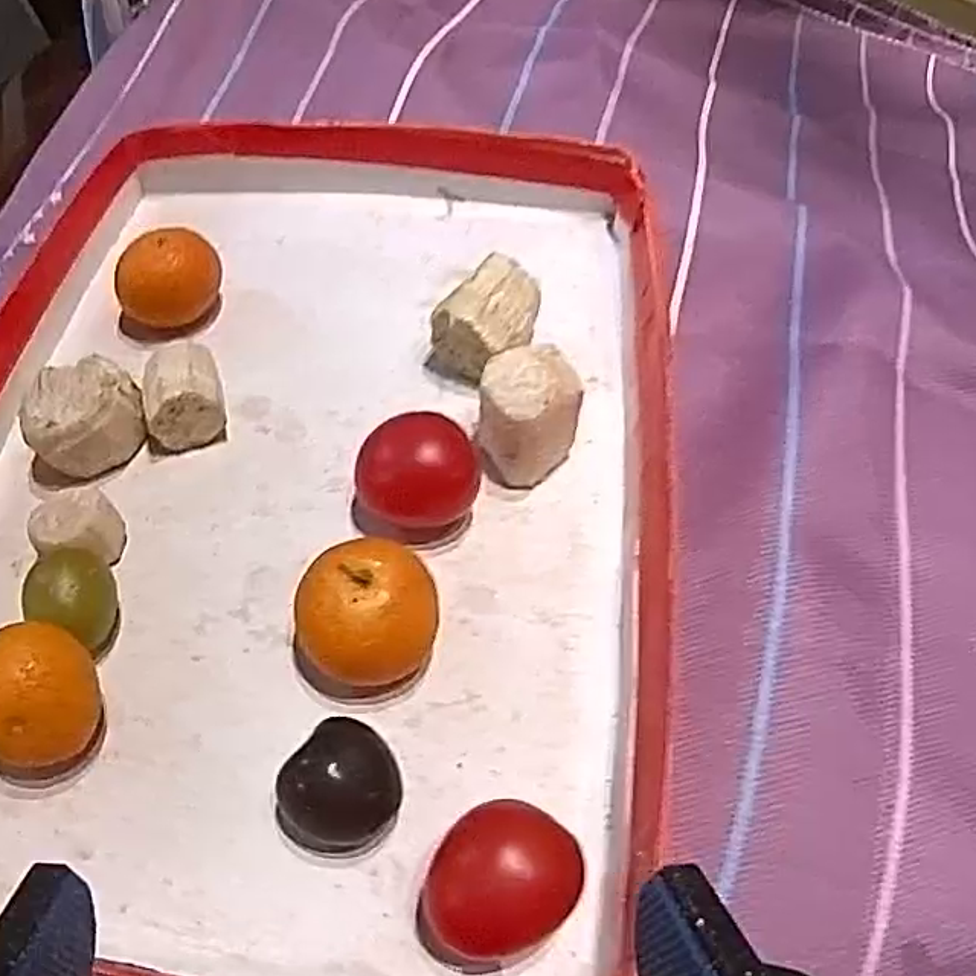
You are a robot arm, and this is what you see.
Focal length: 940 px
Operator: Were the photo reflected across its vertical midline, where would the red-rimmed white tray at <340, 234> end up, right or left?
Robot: right
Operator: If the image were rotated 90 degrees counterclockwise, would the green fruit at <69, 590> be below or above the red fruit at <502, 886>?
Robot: below
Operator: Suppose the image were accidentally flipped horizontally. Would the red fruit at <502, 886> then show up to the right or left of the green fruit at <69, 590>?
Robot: left
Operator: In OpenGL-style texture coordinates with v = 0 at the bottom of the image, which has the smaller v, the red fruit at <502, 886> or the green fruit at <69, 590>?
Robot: the red fruit
